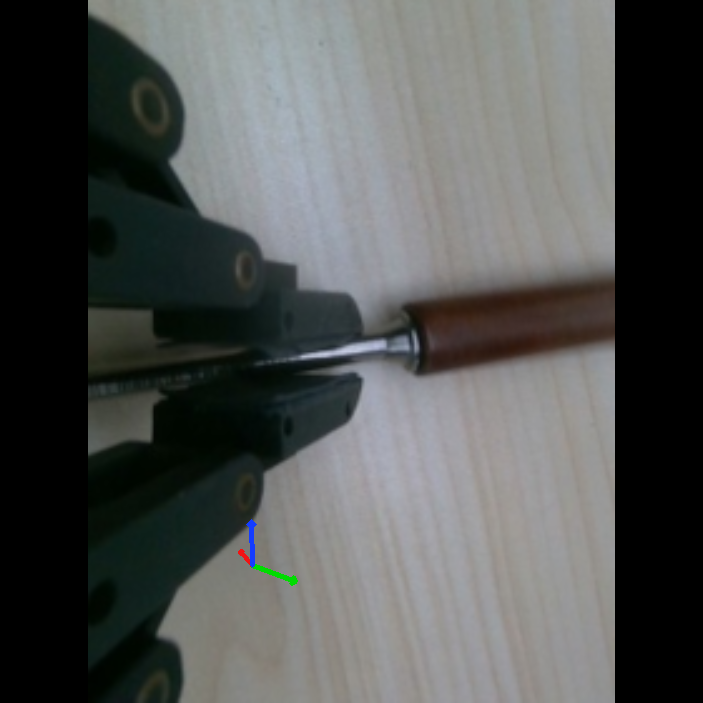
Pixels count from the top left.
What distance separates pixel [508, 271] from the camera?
The camera is 4.9 in from pixel [508, 271].
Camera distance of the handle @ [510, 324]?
The handle @ [510, 324] sits about 4.2 in away.
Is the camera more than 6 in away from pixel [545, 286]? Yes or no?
No.
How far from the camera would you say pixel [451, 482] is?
Close to 5.0 in.
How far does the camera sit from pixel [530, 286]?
It's about 4.9 in away.
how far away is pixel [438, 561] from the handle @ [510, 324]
Estimated: 2.6 in.
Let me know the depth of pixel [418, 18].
I'd say 4.4 in.
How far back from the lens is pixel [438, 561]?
The camera is 5.0 in from pixel [438, 561].
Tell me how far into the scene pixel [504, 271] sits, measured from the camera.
Depth: 4.9 in.
